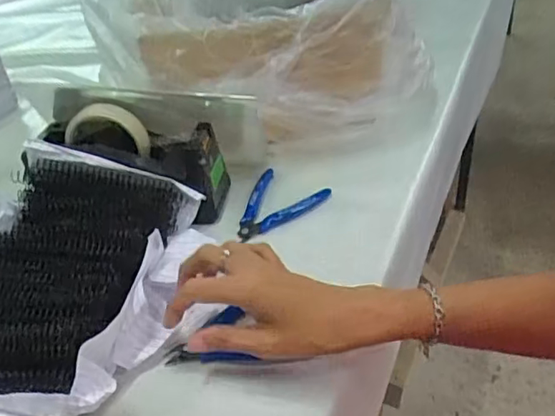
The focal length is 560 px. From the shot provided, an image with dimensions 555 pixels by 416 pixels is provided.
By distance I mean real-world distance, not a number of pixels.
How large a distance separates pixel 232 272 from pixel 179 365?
0.100 meters

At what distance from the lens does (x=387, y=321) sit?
1.253ft

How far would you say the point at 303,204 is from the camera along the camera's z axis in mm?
583

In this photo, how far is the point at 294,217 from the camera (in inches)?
22.68

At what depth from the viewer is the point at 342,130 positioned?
648mm

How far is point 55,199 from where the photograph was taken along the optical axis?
534 millimetres

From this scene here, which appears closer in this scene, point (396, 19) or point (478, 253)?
point (396, 19)

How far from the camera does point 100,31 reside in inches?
25.32

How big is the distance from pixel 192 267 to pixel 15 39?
4.258 ft

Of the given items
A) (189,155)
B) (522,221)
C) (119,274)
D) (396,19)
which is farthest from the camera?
(522,221)

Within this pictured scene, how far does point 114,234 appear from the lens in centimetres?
50.2

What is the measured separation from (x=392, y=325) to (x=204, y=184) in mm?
265

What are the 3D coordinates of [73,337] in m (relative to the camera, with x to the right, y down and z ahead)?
(-0.152, 0.096, 0.416)

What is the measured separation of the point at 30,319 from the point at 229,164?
0.294 m

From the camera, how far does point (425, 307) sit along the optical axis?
38.7 cm

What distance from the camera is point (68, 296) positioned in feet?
1.483

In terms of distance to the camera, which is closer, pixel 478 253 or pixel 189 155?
pixel 189 155

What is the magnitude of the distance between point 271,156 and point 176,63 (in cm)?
15.0

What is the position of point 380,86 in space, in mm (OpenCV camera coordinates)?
(116, -137, 628)

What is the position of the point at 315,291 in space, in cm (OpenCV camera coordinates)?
(2.7, 5.9, 39.8)

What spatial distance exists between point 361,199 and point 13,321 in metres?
0.344

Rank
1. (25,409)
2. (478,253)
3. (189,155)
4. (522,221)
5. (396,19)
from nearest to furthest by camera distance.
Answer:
(25,409) → (189,155) → (396,19) → (478,253) → (522,221)

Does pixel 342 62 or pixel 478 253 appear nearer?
pixel 342 62
